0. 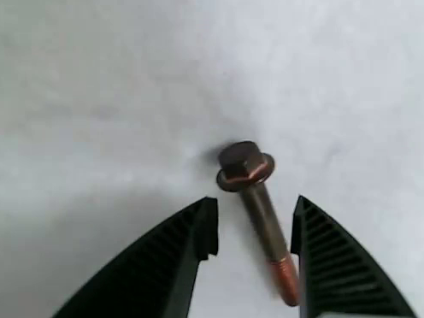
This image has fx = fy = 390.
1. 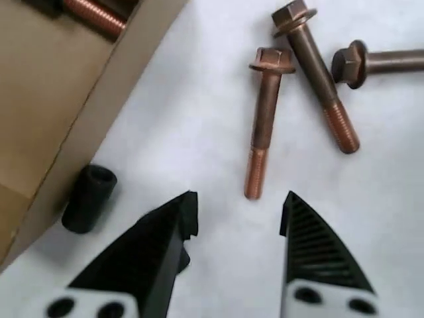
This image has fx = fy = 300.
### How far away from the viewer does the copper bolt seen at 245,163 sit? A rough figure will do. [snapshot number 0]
13cm

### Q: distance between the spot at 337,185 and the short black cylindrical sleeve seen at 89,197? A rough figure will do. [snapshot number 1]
13cm

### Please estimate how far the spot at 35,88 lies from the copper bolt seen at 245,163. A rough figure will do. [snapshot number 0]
7cm

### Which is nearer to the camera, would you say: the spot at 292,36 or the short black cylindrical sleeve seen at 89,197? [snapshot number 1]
the spot at 292,36

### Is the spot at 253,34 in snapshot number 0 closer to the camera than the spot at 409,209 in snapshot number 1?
yes

